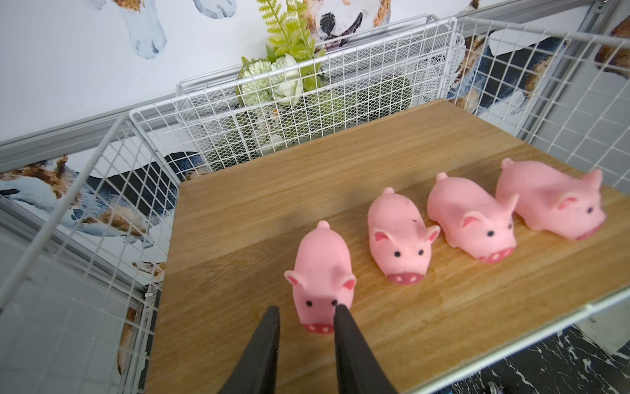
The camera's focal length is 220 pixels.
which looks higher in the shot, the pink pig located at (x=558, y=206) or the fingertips In the shot, the pink pig located at (x=558, y=206) appears higher than the fingertips.
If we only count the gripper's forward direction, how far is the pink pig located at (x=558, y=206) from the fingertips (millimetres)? Roughly 34 millimetres.
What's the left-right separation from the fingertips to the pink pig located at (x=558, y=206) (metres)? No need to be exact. Maybe 0.13 metres to the right.
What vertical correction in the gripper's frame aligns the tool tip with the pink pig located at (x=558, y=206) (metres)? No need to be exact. Go 0.03 metres up.
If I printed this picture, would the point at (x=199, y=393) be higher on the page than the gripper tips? No.
